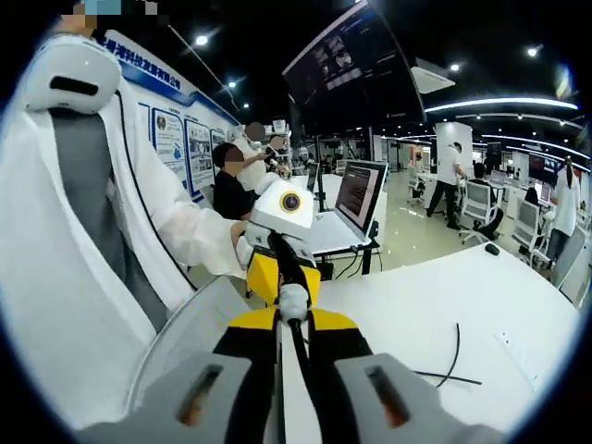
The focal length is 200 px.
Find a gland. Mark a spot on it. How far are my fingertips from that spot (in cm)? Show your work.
Where the fingertips would meet: at (301, 311), depth ≈ 12.5 cm
Gland: at (293, 302), depth ≈ 11.9 cm
Forward = object depth − fingertip depth = 11.9 − 12.5 = -0.6 cm
Right of the fingertips ≈ -0.6 cm
Down from the fingertips ≈ -1.0 cm
Distance = √(forward² + right² + down²) = √((-0.6)² + (-0.6)² + (-1.0)²) = 1.3 cm
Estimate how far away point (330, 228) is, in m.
0.705
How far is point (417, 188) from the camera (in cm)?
389.3
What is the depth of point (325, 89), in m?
0.561
